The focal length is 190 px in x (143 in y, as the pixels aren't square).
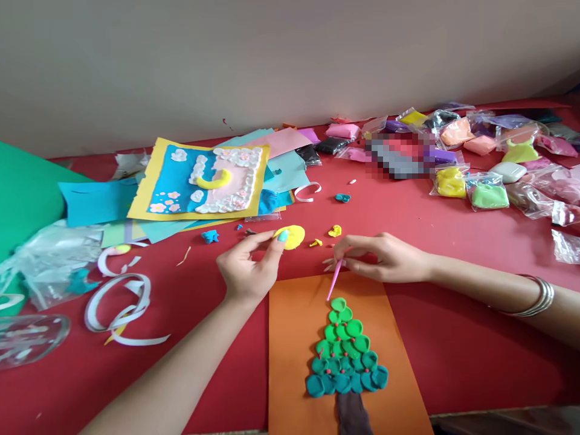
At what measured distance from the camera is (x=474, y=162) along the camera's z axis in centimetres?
28.8

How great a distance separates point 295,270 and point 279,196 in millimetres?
172

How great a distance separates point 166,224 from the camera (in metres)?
0.405

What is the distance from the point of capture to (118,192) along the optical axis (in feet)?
1.552

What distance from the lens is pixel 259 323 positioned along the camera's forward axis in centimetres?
25.2

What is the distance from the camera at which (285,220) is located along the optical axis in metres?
0.333

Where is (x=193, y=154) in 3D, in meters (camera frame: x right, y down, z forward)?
(-0.187, -0.171, 0.452)

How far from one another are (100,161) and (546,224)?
97.1 centimetres

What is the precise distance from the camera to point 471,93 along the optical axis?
0.350m

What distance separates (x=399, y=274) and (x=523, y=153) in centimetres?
35.0

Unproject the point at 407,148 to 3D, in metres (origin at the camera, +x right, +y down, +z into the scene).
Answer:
(0.215, -0.172, 0.316)

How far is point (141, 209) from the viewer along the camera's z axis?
1.313 ft

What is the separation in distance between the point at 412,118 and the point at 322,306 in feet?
1.699

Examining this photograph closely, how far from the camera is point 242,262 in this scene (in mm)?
227

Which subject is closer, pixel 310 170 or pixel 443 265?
pixel 443 265

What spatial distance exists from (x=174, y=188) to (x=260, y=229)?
0.699 feet

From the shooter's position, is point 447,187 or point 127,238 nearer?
point 447,187

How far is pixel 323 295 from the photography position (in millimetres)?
243

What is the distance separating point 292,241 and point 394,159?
0.940 feet

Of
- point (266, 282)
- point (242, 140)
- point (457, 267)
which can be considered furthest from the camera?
point (242, 140)

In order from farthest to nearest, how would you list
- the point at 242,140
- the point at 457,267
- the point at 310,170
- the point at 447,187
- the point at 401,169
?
1. the point at 242,140
2. the point at 310,170
3. the point at 401,169
4. the point at 447,187
5. the point at 457,267

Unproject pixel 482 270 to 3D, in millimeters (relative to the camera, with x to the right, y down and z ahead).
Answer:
(193, 72, 154)

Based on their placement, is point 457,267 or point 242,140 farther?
point 242,140
